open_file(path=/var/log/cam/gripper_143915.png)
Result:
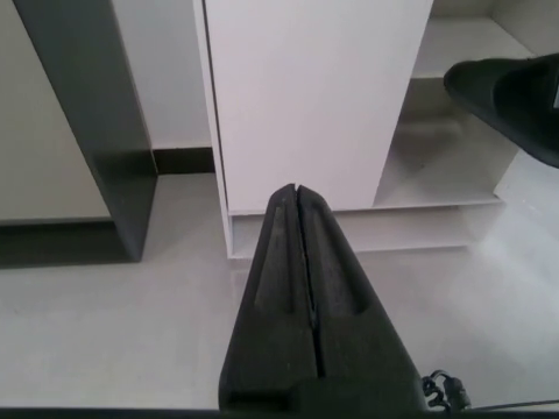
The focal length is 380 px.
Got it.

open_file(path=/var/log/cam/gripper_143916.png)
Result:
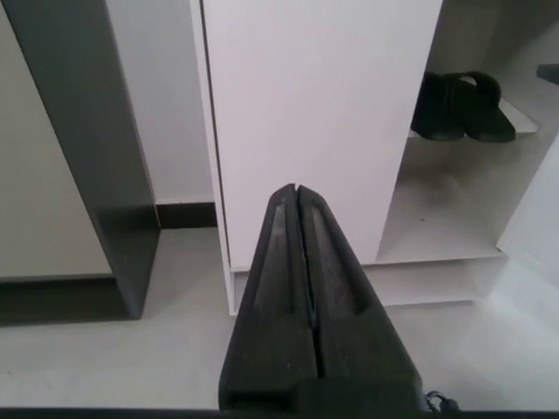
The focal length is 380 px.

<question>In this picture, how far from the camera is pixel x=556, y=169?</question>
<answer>roughly 50.6 cm</answer>
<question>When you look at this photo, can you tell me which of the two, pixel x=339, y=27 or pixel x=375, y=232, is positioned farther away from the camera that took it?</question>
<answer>pixel x=375, y=232</answer>
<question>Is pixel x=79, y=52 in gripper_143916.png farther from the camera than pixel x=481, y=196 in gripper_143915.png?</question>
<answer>no</answer>
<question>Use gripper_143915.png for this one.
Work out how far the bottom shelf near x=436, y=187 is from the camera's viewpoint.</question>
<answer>roughly 62.0 cm</answer>
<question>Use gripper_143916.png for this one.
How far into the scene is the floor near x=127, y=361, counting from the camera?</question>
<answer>roughly 58.7 cm</answer>
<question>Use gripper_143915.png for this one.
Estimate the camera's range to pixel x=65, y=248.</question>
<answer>roughly 64.4 cm</answer>
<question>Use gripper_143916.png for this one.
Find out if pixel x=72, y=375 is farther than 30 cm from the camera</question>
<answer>yes</answer>
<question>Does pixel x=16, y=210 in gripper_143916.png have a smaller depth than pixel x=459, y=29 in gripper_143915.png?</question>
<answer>yes</answer>
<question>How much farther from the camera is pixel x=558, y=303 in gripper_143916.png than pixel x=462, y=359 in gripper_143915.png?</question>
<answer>11.3 cm</answer>
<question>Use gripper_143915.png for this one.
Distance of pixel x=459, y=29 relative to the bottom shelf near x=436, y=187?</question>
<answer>roughly 24.2 cm</answer>
